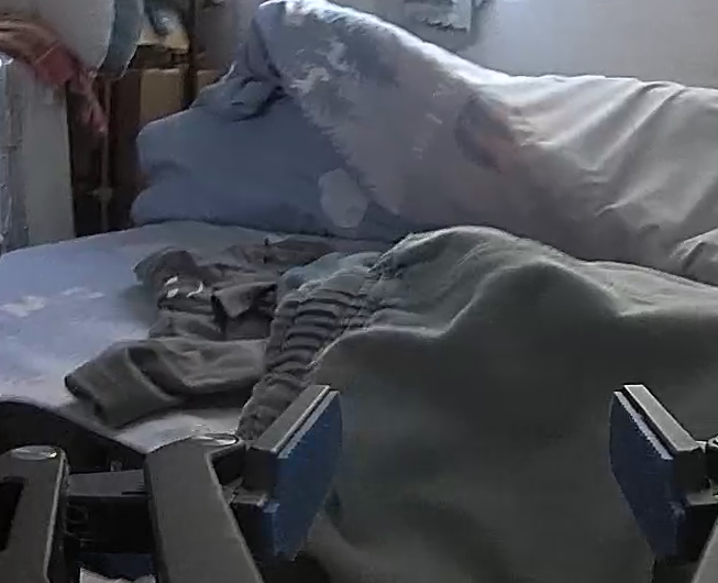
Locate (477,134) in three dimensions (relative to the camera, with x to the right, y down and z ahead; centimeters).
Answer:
(13.7, -18.1, 93.5)

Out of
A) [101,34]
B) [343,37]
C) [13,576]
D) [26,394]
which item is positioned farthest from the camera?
[101,34]

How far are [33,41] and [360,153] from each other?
28.73 inches

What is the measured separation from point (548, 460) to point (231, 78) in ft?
4.290

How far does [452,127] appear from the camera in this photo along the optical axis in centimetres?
95.7

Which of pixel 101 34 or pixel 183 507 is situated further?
pixel 101 34

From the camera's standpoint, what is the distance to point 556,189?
2.883 feet

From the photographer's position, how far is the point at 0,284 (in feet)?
3.072

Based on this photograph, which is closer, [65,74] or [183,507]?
[183,507]

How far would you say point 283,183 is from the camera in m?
1.247

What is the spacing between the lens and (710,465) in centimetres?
9.3

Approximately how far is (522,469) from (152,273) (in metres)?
0.636

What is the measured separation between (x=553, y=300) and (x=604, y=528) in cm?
8.0

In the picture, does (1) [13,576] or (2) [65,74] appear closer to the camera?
(1) [13,576]

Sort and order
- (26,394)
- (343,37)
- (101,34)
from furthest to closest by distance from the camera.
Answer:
1. (101,34)
2. (343,37)
3. (26,394)

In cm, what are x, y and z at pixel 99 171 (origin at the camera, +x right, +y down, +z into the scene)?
(-56.2, -24.6, 169.5)

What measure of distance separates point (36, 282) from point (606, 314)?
83.6 cm

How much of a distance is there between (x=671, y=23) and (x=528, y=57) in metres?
0.291

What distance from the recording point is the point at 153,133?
4.674ft

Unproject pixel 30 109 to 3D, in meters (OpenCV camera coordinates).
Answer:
(-0.612, -0.317, 1.402)

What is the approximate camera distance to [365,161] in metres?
1.070

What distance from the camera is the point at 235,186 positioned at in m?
1.291

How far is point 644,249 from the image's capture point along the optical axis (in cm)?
82.3
